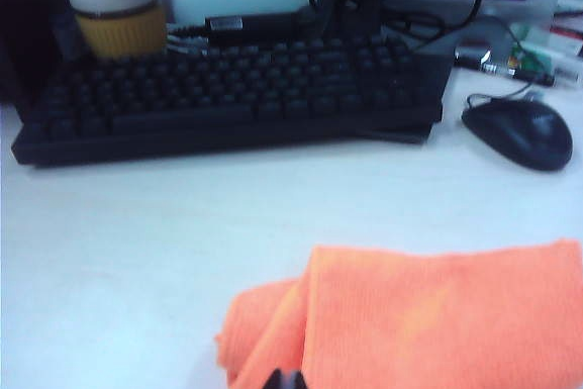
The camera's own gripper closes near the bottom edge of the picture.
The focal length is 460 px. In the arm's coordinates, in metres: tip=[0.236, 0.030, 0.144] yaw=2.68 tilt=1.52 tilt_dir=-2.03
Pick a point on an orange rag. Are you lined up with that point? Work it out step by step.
Orange rag: pixel (407, 344)
Going straight down, the gripper lands: below the image
Error right in the image ≈ 0.040 m
Error up in the image ≈ 0.079 m
Image right, in the arm's axes = (cos(yaw), sin(yaw)) = (cos(2.68), sin(2.68)) = (-0.895, 0.445)
Image up, in the arm's axes = (-sin(yaw), cos(yaw)) = (-0.445, -0.895)
Move = error right · image right + error up · image up = 0.040 · (-0.895, 0.445) + 0.079 · (-0.445, -0.895) = (-0.071, -0.053) m
Goal = tip + move = (0.236, 0.030) + (-0.071, -0.053) = (0.165, -0.023) m
Distance to move = √((-0.071)² + (-0.053)²) = 0.089 m
Lined up (within 0.02 m)? 0.089 ≥ 0.02, so no
